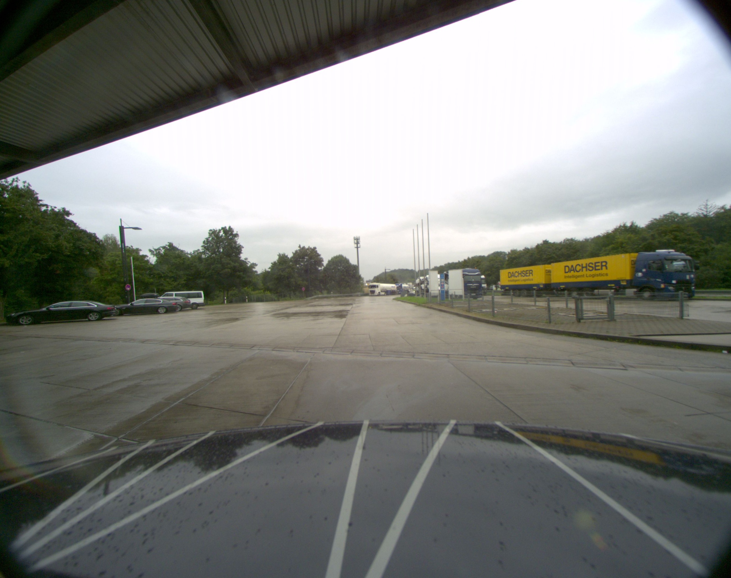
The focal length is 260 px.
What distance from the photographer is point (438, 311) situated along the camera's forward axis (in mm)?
17106

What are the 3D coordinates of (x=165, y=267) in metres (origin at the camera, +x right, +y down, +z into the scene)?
(-29.94, -3.67, 38.19)

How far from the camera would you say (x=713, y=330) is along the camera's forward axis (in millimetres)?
7358

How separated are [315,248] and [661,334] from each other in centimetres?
6067

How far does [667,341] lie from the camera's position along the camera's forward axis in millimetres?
6301

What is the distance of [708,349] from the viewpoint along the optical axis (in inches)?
218

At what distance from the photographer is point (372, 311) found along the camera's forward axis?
19.1 metres

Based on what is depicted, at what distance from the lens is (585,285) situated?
25459 millimetres

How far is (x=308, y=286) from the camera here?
6216 cm

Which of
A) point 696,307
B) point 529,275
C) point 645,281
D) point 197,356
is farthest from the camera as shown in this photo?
point 529,275

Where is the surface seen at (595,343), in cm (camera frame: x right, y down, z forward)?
(619, 139, 695)

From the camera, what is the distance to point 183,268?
138 ft

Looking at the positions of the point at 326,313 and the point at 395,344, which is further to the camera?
the point at 326,313

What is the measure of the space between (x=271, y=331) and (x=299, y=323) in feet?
8.52

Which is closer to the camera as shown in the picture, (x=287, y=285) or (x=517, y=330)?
(x=517, y=330)

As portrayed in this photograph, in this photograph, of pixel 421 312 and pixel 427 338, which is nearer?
pixel 427 338

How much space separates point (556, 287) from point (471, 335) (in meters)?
27.0

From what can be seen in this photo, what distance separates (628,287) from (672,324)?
757 inches

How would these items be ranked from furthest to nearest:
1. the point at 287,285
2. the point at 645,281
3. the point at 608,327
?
the point at 287,285 → the point at 645,281 → the point at 608,327

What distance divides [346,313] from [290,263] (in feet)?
134

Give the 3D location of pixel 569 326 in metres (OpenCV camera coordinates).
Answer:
(6.90, 1.18, 8.73)

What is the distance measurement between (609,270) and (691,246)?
848 inches

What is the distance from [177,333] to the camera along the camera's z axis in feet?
36.1
